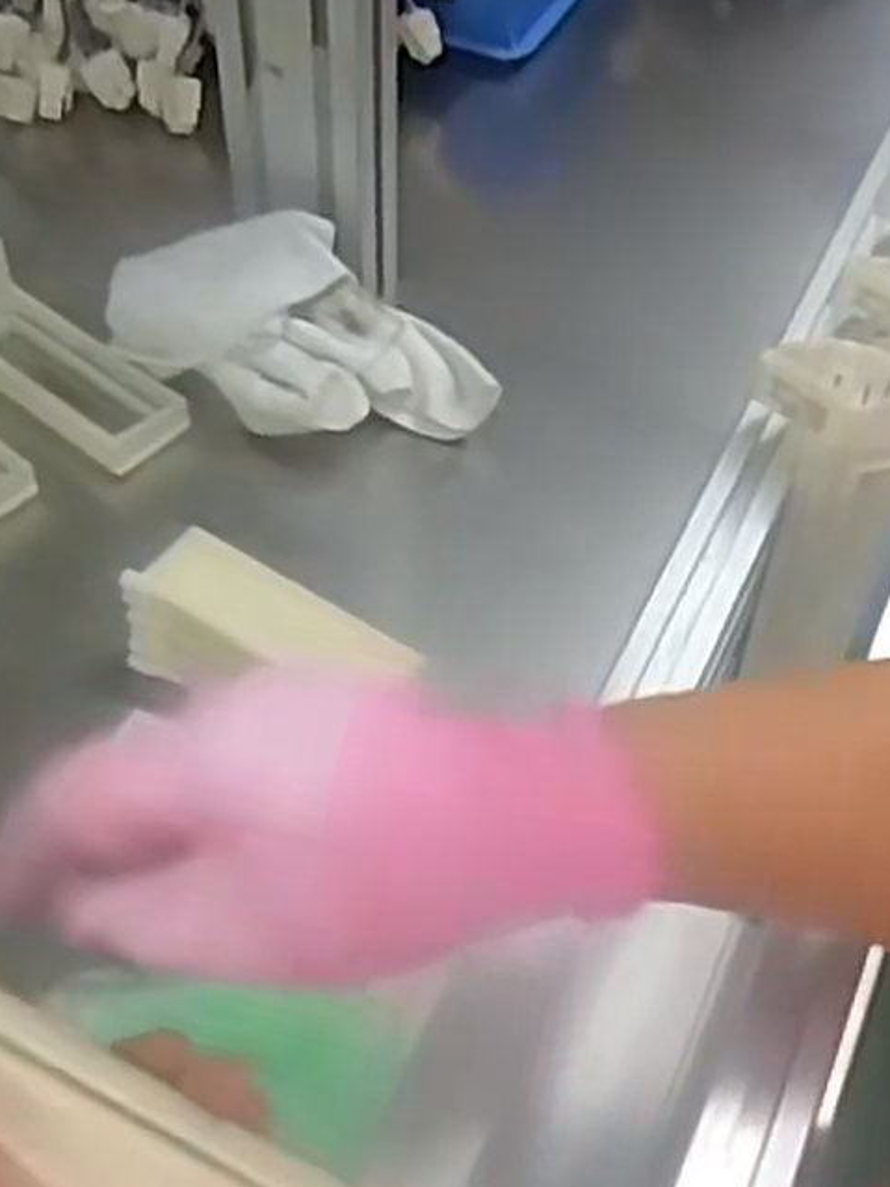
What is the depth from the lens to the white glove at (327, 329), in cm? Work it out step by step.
Opposite edges: (154, 248), (470, 434)
Physical size parallel to the image plane: about 18.7 cm
Size in the image = sqrt((470 - 154)^2 + (434 - 248)^2) = 367 px
Focal length: about 1400 px
Depth = focal length * physical size / size in the image = 1400 * 18.7 / 367 = 71.3 cm
